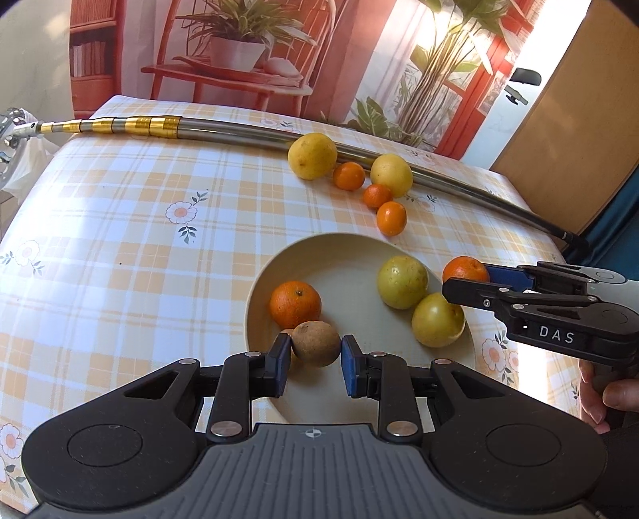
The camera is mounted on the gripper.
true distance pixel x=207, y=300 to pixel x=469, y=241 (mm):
347
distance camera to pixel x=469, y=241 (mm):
381
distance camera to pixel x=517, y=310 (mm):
132
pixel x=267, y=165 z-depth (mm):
348
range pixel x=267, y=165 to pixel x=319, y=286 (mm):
181
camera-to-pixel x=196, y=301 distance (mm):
218
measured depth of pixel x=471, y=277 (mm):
198
